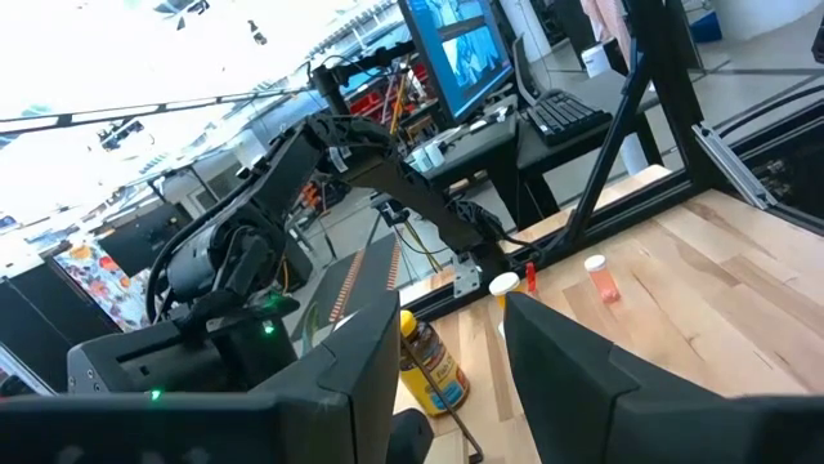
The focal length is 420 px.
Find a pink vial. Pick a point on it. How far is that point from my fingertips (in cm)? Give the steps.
Where the fingertips would meet: at (454, 309), depth ≈ 11.0 cm
Pink vial: at (596, 262), depth ≈ 54.7 cm
Forward = object depth - fingertip depth = 54.7 - 11.0 = 43.7 cm
Right of the fingertips ≈ 22.8 cm
Down from the fingertips ≈ 1.5 cm
Distance = √(forward² + right² + down²) = √(43.7² + 22.8² + 1.5²) = 49.3 cm
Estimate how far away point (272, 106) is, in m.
4.786
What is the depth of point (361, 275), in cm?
375.8
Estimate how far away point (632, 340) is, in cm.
47.8
